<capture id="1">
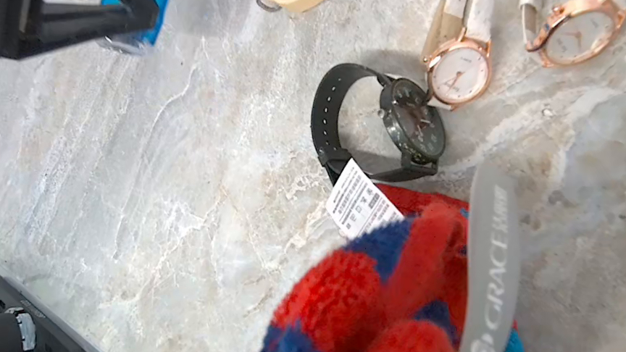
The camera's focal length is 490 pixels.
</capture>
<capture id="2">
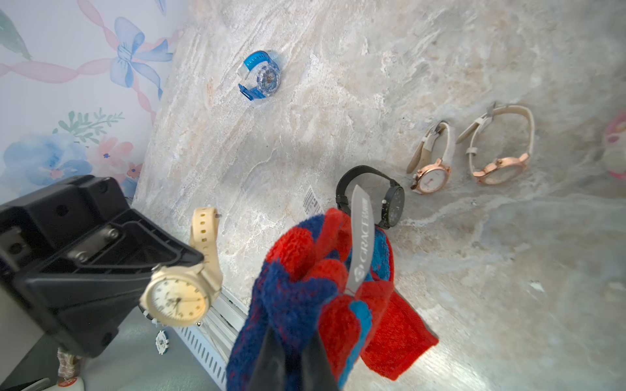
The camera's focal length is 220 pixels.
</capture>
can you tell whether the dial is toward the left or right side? left
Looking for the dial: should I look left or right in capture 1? right
